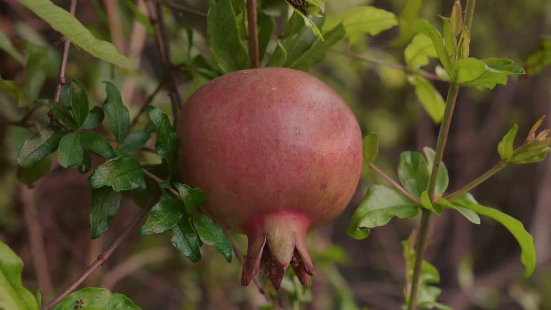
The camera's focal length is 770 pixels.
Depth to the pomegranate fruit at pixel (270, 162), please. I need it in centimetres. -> About 35.4 centimetres.
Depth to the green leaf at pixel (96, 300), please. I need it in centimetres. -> About 34.7 centimetres.
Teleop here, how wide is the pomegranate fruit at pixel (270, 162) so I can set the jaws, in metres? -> About 0.085 metres.
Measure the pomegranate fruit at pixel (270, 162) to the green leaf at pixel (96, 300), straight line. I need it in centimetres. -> About 10.0 centimetres.
